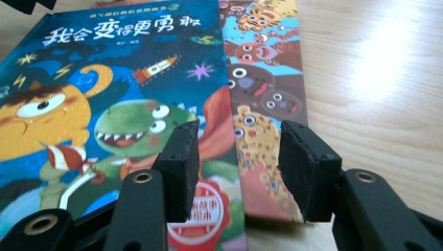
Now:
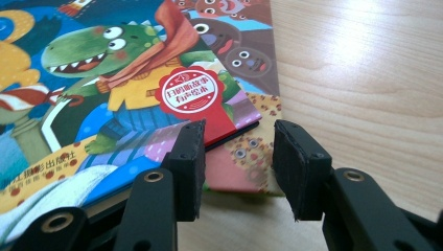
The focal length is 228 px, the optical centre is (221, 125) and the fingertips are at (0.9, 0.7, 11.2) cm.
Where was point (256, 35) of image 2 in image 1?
[288, 79]
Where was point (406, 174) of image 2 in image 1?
[435, 206]
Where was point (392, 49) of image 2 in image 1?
[416, 87]
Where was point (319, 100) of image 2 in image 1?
[346, 134]
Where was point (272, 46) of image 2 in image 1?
[302, 88]
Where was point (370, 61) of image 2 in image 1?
[395, 98]
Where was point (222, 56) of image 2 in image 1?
[257, 98]
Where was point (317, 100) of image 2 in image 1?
[344, 134]
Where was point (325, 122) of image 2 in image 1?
[352, 154]
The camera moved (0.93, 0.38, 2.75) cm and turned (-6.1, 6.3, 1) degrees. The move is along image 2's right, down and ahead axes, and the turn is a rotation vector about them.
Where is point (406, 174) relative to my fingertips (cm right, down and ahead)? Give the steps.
Same point in image 1: (435, 206)
Lens distortion: small
With the camera's turn undone = (435, 206) rotated by (6.1, -6.3, -1) degrees = (388, 171)
Disparity in x = 388 - 406 = -18 px
Pixels from centre = 388 - 221 = 167 px
Depth = (focal length * move right - pixels from centre * move ahead) / disparity = (228 * 0.93 - 167 * 2.75) / (-18) = (212.04 - 459.25) / (-18) = -247.21 / (-18) = 13.7 cm
Right of the camera: about 11.3 cm
Down from the camera: about 3.0 cm
From the fingertips = (right, down, depth) - fingertips = (11.3, 3.0, 13.7) - (0.9, 0.7, 11.2) = (10.4, 2.3, 2.5) cm
Between the fingers? no
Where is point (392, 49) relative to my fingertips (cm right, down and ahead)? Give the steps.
Same point in image 1: (416, 87)
Lens distortion: small
With the camera's turn undone = (416, 87) rotated by (6.1, -6.3, -1) degrees = (379, 63)
Disparity in y = 63 - 49 = 14 px
Pixels from centre = 63 - 125 = -62 px
Depth = (focal length * move down - pixels from centre * move ahead) / disparity = (228 * 0.38 - (-62) * 2.75) / 14 = (86.64 - (-170.5)) / 14 = 257.14 / 14 = 18.4 cm
Right of the camera: about 14.0 cm
Down from the camera: about -6.2 cm
From the fingertips = (right, down, depth) - fingertips = (14.0, -6.2, 18.4) - (0.9, 0.7, 11.2) = (13.1, -6.9, 7.2) cm
Between the fingers? no
